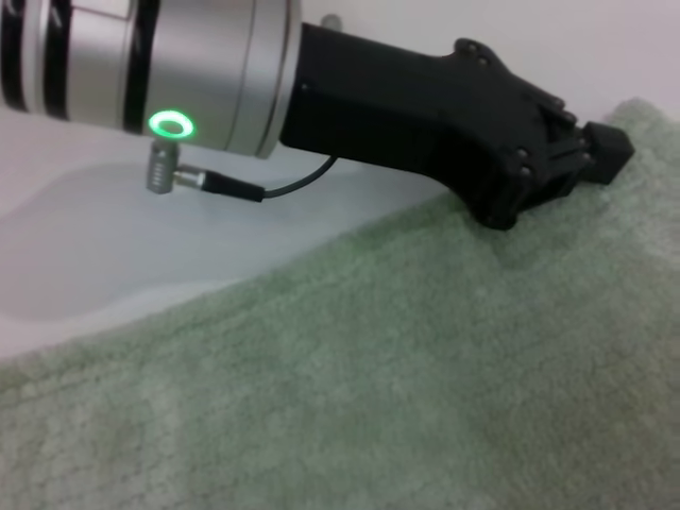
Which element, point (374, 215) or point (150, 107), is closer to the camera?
point (150, 107)

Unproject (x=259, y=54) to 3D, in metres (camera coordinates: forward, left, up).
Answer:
(0.202, 0.027, 0.063)

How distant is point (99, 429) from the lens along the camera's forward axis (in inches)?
8.92

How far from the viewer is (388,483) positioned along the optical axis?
20.6cm

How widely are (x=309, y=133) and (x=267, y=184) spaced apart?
0.294 feet

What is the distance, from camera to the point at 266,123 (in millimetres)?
214

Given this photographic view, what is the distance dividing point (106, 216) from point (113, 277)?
0.130 ft

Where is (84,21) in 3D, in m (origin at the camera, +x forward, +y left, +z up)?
(0.183, 0.074, 0.066)

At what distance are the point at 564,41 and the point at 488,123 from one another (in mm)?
151

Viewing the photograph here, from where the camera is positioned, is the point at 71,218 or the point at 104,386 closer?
the point at 104,386

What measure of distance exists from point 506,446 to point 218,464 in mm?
95

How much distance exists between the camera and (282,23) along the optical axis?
0.206 metres

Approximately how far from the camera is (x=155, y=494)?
0.210 meters

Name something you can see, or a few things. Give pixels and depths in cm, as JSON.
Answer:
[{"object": "towel", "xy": [372, 372], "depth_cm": 23.0}]

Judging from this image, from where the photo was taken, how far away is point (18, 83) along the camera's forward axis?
189 mm

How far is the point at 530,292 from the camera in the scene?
9.63 inches

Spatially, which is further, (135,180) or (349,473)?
(135,180)

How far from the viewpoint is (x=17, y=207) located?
1.053 feet
